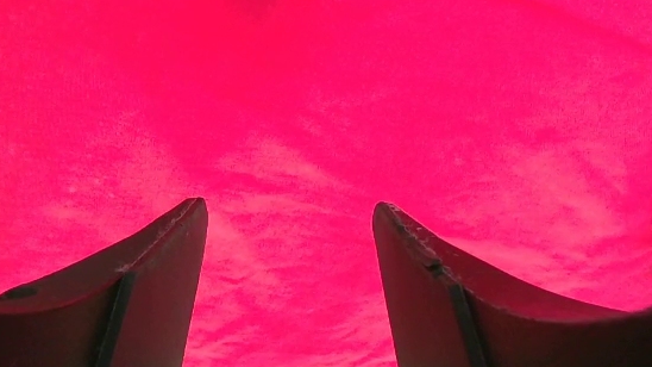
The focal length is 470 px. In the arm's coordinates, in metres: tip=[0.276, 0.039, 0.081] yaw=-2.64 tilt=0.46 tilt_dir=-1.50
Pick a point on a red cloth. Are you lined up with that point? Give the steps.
Red cloth: pixel (298, 44)
Spot straight below the gripper: (260, 127)
Gap right in the image ≈ 0.017 m
Gap up in the image ≈ 0.037 m
Image right, in the arm's axes = (cos(yaw), sin(yaw)) = (cos(-2.64), sin(-2.64)) = (-0.877, -0.481)
Image up, in the arm's axes = (-sin(yaw), cos(yaw)) = (0.481, -0.877)
Move = gap right × image right + gap up × image up = 0.017 × (-0.877, -0.481) + 0.037 × (0.481, -0.877) = (0.003, -0.041) m
Goal = tip + move = (0.276, 0.039) + (0.003, -0.041) = (0.279, -0.002) m
Length of the move = √(0.003² + (-0.041)²) = 0.041 m
Lined up (within 0.02 m)? 0.041 ≥ 0.02, so no
